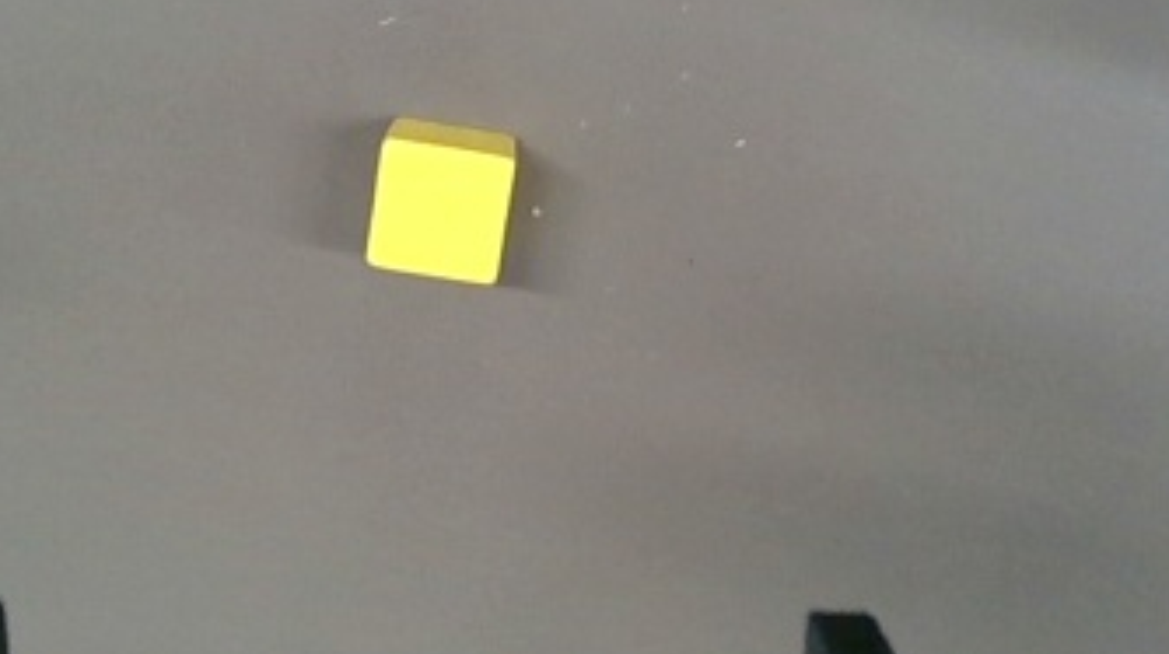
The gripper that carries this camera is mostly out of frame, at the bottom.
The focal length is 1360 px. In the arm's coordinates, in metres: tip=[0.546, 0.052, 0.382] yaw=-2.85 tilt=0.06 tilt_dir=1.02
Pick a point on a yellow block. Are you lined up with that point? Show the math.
Yellow block: pixel (442, 173)
Going straight down, the gripper lands at: (512, 173)
Error right in the picture ≈ -0.025 m
Error up in the picture ≈ 0.000 m
Picture right, in the arm's axes = (cos(yaw), sin(yaw)) = (cos(-2.85), sin(-2.85)) = (-0.958, -0.287)
Picture up, in the arm's axes = (-sin(yaw), cos(yaw)) = (0.287, -0.958)
Move = error right * picture right + error up * picture up = -0.025 * (-0.958, -0.287) + 0.000 * (0.287, -0.958) = (0.024, 0.007) m
New position = tip + move = (0.546, 0.052) + (0.024, 0.007) = (0.570, 0.059) m
Distance to move = sqrt(0.024^2 + 0.007^2) = 0.025 m
Lined up (within 0.02 m)? 0.025 >= 0.02, so no
